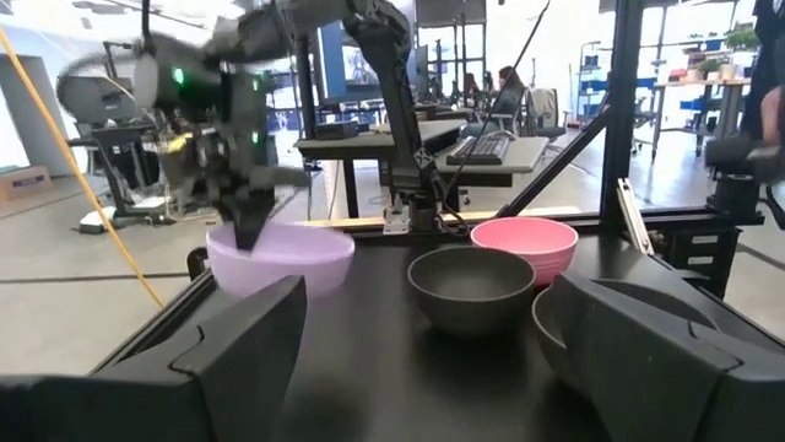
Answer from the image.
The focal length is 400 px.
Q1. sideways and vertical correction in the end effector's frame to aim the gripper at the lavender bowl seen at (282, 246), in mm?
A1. left 144, then down 127

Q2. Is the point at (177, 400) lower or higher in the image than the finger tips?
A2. Lower.

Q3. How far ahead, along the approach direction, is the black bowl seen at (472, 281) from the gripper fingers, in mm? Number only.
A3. 375

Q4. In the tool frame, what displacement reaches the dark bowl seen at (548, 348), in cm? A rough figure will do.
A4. right 12, then down 17, then forward 19

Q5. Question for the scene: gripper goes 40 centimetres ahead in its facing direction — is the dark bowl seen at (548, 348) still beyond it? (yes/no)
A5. No.

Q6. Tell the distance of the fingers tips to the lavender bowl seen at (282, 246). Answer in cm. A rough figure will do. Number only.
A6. 38

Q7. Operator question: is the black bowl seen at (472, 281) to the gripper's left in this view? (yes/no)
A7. No.

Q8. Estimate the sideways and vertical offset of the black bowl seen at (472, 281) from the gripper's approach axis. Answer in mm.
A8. right 91, then down 196

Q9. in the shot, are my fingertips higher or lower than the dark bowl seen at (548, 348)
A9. Higher.

